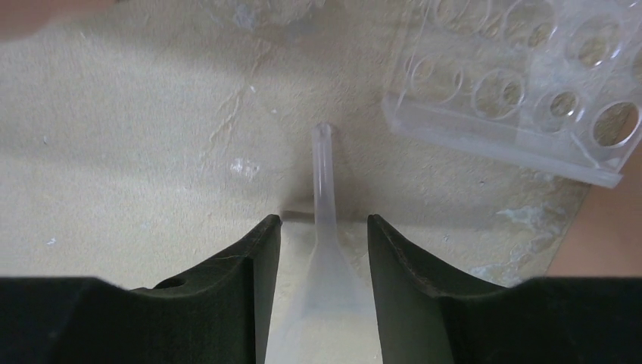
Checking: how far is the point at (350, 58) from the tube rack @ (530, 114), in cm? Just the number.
7.5

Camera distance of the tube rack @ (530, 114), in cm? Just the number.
12.9

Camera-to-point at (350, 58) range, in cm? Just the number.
12.3

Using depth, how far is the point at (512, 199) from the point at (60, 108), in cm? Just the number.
20.0

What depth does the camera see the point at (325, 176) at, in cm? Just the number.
14.6

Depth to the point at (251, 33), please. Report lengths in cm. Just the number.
12.1

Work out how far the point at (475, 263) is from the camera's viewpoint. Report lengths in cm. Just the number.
16.5

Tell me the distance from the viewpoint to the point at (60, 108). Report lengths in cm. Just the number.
13.7

